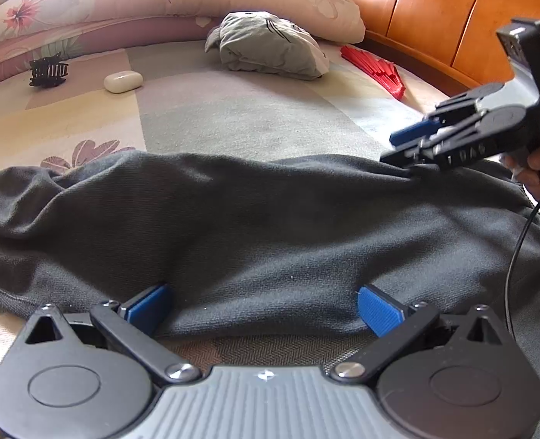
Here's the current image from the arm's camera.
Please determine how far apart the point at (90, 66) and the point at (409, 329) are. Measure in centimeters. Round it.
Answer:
roughly 60cm
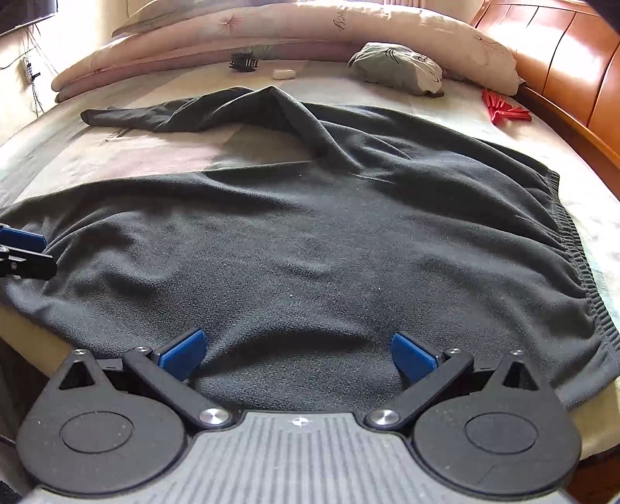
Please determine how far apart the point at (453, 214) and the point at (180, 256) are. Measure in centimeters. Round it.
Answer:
roughly 21cm
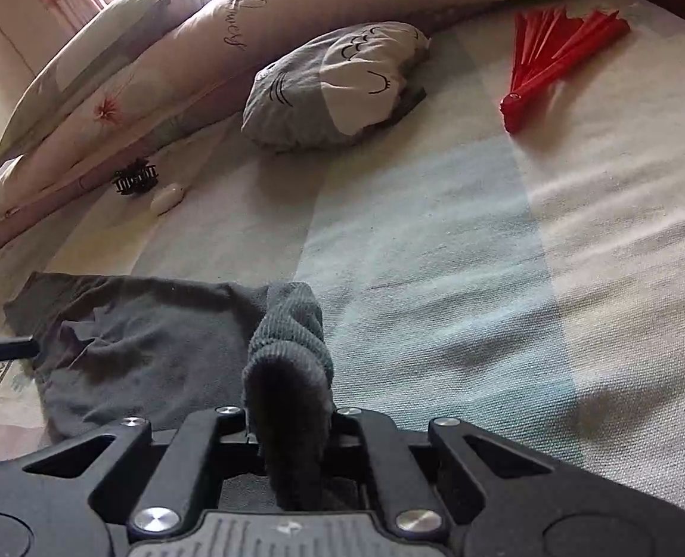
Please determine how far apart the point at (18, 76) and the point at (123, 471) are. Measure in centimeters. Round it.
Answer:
roughly 300cm
